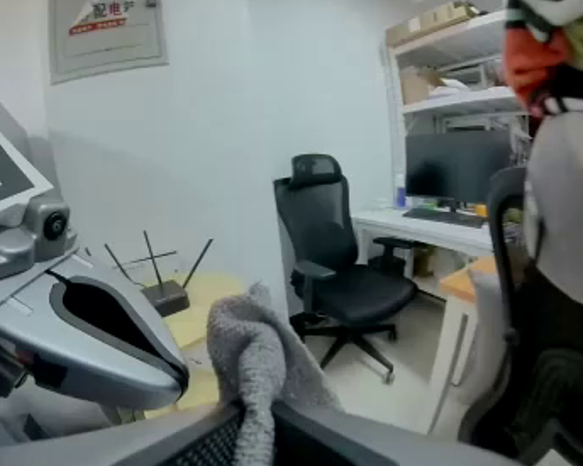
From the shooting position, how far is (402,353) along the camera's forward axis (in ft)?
4.60

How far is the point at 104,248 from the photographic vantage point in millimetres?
885

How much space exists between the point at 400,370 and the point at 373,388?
0.22 metres

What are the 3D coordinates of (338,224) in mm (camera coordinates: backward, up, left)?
(-1468, 50, -263)

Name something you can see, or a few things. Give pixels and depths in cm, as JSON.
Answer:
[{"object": "router", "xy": [161, 295], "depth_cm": 65.6}, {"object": "cloth", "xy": [253, 356], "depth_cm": 9.8}]

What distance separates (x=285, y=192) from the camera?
1.32 metres

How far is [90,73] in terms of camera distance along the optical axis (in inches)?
29.65

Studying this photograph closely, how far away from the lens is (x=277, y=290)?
130.7cm

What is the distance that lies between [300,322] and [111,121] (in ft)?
4.62

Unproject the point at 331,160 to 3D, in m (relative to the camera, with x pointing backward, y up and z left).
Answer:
(-1.392, 0.391, -0.215)

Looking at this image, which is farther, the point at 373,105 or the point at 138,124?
the point at 373,105

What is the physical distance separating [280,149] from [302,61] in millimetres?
516

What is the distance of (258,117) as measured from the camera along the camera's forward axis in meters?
1.13

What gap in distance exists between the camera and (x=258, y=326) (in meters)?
0.11

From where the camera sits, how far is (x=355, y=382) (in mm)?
1223

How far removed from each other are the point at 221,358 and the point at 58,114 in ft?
3.81

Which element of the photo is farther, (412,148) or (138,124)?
(412,148)

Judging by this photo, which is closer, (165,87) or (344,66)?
(165,87)
